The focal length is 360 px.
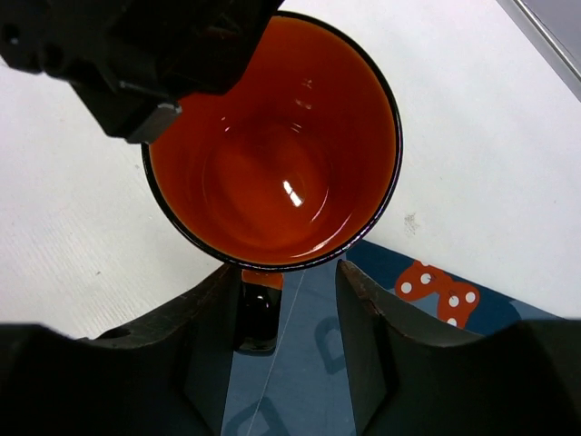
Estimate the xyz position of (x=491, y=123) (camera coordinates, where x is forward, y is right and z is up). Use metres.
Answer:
(0.368, 0.212, 0.097)

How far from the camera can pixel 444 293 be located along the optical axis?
324mm

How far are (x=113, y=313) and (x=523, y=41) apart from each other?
0.497 metres

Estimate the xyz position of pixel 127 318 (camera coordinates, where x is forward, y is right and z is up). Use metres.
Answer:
(0.280, -0.126, -0.080)

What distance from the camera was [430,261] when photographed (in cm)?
32.9

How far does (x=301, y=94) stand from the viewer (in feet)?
0.515

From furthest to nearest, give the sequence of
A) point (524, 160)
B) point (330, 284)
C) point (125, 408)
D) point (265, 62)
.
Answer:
point (524, 160) > point (330, 284) > point (265, 62) > point (125, 408)

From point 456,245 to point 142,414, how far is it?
1.091 ft

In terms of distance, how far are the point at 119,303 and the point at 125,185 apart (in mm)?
96

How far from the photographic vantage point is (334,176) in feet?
0.583

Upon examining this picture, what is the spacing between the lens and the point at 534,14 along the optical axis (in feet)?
1.353

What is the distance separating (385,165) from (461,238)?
0.820 ft

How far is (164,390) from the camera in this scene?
6.2cm

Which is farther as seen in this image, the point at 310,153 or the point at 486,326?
the point at 486,326

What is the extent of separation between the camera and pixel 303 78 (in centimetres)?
14.7

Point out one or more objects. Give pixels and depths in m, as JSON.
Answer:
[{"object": "mug", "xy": [272, 154], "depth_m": 0.185}]

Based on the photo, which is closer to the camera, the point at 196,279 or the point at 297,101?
the point at 297,101

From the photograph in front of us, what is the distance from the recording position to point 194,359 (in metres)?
0.080
